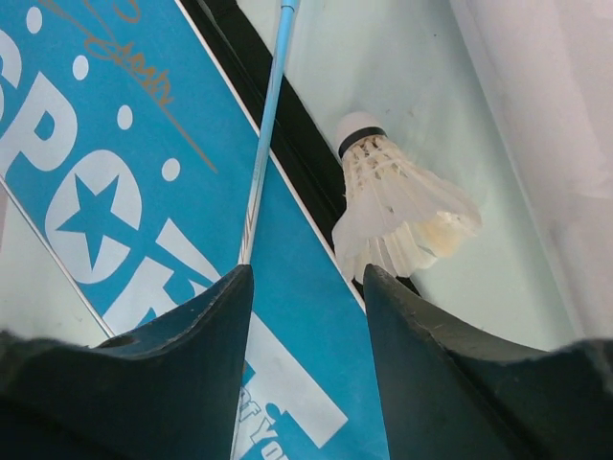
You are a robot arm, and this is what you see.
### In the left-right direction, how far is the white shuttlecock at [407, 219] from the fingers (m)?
Right: 0.039 m.

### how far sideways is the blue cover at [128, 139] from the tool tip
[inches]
Left: 5.2 in.

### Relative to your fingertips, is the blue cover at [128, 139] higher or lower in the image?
Higher.

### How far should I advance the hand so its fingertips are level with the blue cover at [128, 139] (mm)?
143 mm.

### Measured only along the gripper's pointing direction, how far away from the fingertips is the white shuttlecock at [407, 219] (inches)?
0.6 in.

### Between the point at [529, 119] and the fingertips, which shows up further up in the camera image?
The point at [529, 119].

